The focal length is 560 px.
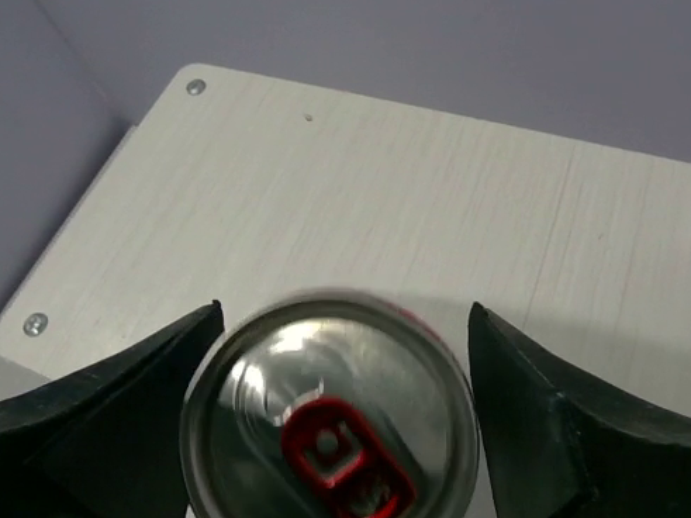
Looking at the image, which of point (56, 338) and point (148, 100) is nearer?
point (56, 338)

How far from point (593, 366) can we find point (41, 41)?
2.380 ft

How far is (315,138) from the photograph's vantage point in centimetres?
29.7

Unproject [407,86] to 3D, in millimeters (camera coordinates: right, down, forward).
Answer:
(61, -169, 538)

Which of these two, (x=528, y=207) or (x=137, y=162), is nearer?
(x=528, y=207)

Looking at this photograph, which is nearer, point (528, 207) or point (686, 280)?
point (686, 280)

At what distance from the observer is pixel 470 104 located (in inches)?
20.72

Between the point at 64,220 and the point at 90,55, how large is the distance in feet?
0.75

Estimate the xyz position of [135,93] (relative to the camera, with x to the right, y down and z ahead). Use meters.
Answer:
(-0.284, -0.224, 0.751)

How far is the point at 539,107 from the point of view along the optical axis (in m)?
0.49

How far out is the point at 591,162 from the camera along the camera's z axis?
262 millimetres

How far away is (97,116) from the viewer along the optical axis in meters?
0.79

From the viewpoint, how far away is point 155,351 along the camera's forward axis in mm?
107

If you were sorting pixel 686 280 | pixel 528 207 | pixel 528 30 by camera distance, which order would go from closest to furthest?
pixel 686 280 → pixel 528 207 → pixel 528 30

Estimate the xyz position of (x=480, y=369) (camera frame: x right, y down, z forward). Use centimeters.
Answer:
(3.2, 2.6, 13.0)

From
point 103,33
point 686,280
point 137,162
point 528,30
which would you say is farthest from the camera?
point 103,33

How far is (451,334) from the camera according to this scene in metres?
0.23

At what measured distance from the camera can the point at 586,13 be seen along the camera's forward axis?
40.0cm

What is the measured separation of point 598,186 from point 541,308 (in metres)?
0.07

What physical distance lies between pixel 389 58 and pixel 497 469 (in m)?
0.46

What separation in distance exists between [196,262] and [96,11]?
49.9 centimetres

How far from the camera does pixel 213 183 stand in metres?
0.29

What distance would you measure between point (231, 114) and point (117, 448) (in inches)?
9.97
